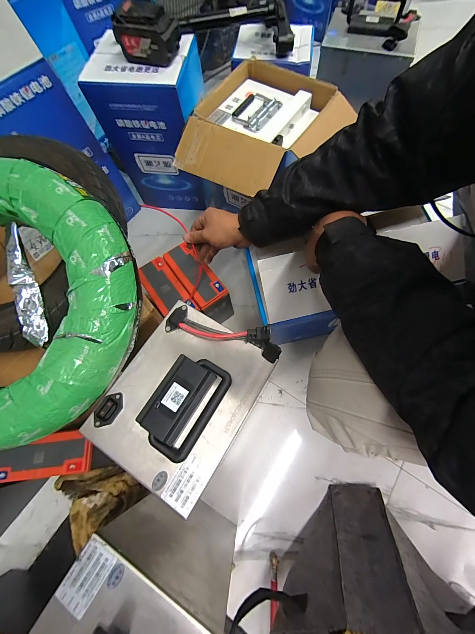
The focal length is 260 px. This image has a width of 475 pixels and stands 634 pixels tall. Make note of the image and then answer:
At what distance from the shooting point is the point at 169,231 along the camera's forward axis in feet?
2.834

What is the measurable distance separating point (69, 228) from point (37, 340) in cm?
18.1

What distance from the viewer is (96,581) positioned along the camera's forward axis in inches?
12.15

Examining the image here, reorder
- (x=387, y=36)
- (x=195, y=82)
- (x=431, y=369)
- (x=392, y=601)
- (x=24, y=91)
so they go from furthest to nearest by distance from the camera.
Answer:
(x=195, y=82), (x=387, y=36), (x=24, y=91), (x=392, y=601), (x=431, y=369)

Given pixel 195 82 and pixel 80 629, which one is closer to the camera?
pixel 80 629

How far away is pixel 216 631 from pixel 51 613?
7.11 inches

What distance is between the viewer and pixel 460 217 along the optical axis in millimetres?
482

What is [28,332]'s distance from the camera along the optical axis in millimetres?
395

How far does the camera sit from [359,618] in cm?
37.9

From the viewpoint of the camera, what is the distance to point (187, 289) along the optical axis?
0.602 m

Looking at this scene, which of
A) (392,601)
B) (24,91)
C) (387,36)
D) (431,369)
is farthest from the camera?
(387,36)

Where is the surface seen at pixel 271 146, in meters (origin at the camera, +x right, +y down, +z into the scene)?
(0.067, -0.321, 0.472)

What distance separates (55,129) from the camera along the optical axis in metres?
0.587

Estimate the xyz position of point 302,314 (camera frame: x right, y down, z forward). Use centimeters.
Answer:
(13.7, -0.7, 51.9)

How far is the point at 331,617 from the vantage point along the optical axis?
39.5 centimetres

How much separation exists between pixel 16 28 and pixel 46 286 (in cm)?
47.7

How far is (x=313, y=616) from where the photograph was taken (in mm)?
412

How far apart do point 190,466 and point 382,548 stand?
15.96 inches

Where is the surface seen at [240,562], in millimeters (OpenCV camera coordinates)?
(10, 523, 565)

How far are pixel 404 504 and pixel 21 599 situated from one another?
0.777 m

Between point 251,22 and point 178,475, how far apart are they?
0.943m

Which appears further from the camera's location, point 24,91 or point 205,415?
point 24,91

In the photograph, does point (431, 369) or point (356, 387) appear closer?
point (431, 369)
